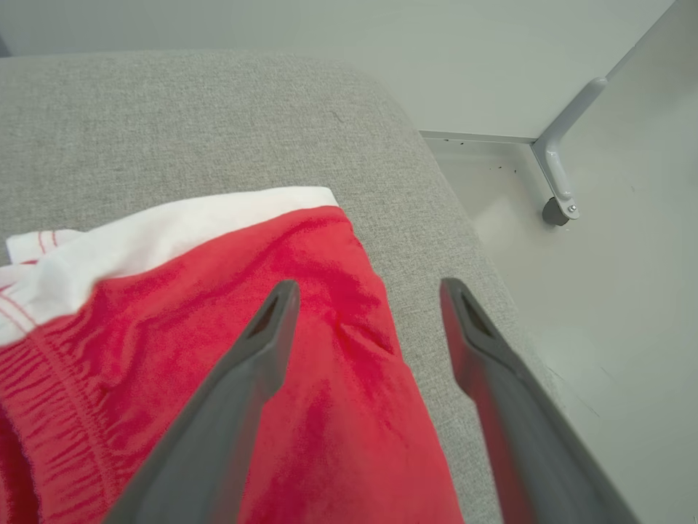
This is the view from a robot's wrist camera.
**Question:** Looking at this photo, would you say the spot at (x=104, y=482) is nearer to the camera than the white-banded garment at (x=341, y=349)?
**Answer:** Yes

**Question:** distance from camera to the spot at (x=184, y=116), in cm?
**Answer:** Approximately 22.8 centimetres

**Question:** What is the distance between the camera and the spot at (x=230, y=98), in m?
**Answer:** Approximately 0.250 metres

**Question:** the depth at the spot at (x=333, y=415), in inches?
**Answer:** Approximately 5.3 inches

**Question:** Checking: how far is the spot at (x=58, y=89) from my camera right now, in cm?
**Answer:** Approximately 21.7 centimetres

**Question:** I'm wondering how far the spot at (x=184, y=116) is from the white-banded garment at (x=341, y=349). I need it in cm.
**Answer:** Approximately 18.2 centimetres

